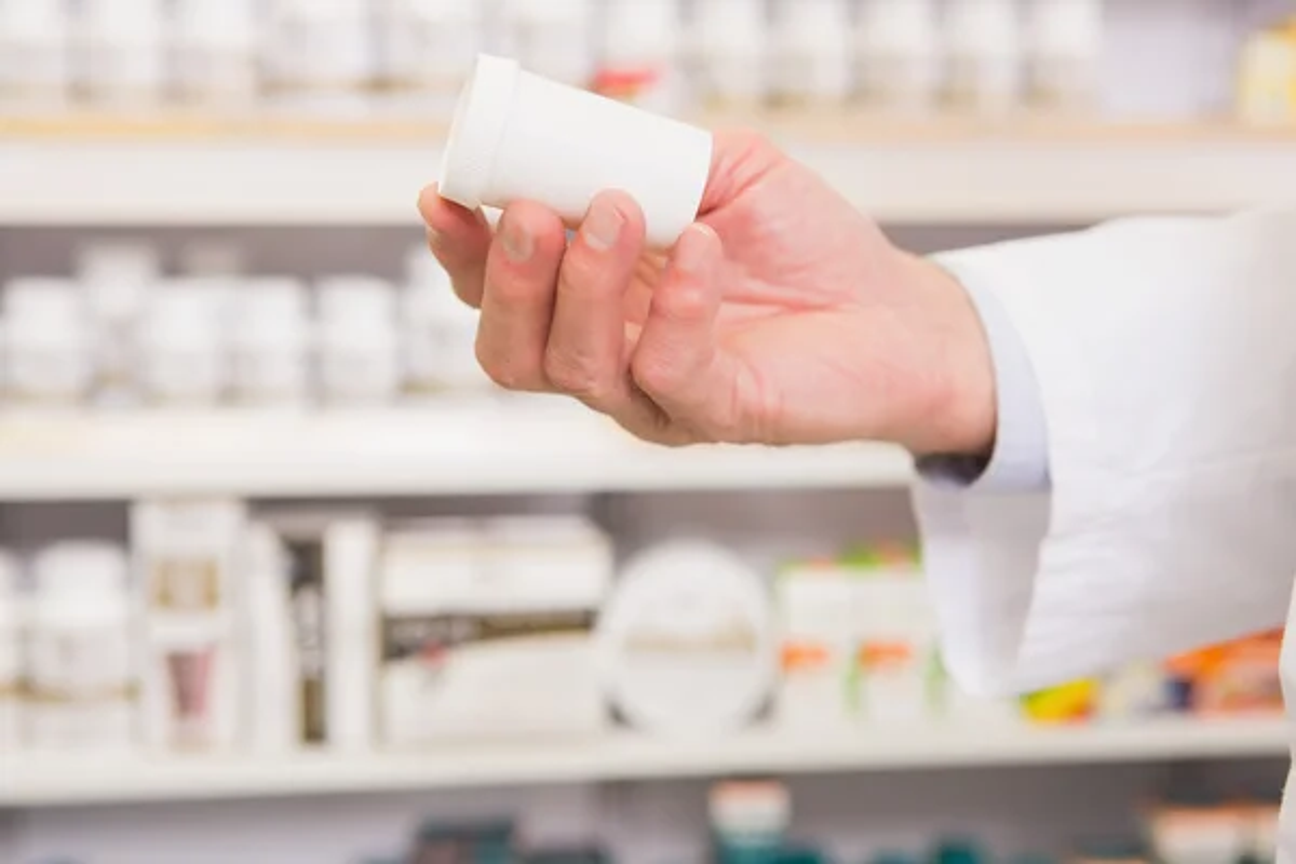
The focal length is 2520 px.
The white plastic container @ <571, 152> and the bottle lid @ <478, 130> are 3.1 centimetres apart.
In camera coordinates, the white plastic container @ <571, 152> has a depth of 76.2 centimetres.
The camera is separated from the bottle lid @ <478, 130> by 74.9 centimetres.
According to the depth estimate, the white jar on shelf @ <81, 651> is 138.6 centimetres from the camera.
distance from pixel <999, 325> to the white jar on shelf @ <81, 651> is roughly 68.2 centimetres
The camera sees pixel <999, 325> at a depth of 88.6 centimetres.
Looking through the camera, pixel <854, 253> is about 86.9 centimetres away.
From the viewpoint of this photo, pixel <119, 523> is 161.0 centimetres away.
